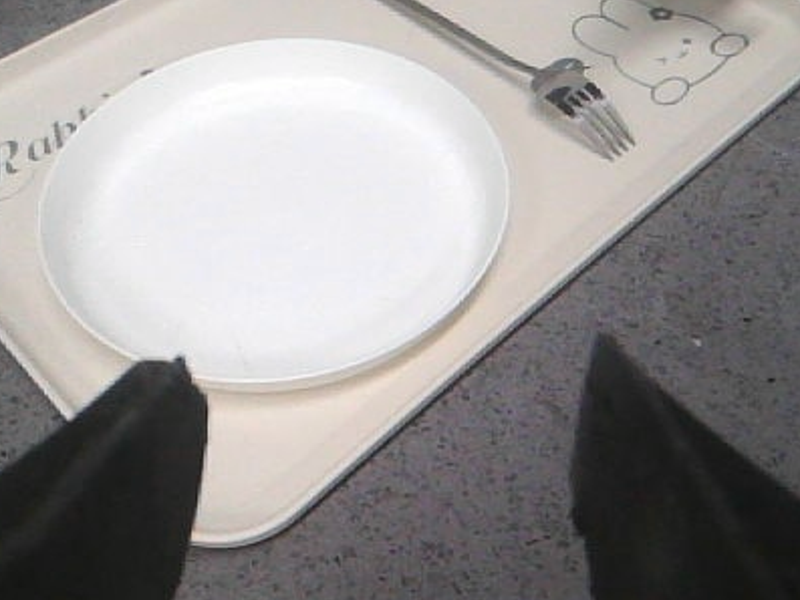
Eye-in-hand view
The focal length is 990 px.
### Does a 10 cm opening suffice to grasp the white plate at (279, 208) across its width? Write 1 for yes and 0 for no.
0

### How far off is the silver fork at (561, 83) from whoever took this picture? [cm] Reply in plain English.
Roughly 43.9 cm from the viewpoint.

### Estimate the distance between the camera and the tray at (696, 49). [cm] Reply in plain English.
About 47.0 cm.

